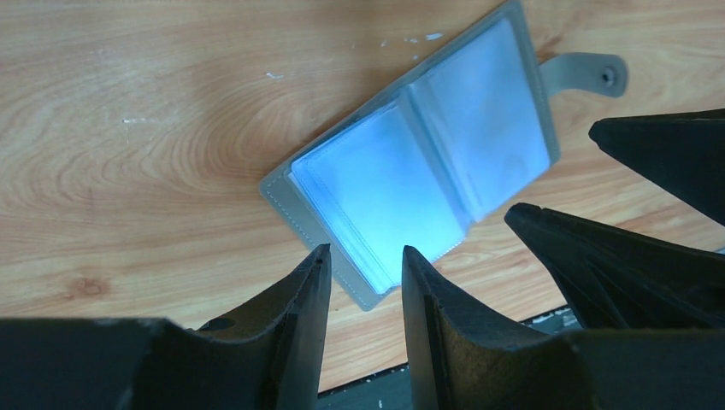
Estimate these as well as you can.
Compute the distance along the gripper's forward axis from the finger tips to the card holder located at column 444, row 145.
[a] 3.3 cm [b] 6.8 cm
b
gripper has to go left to reach the card holder located at column 444, row 145?
[a] No [b] Yes
a
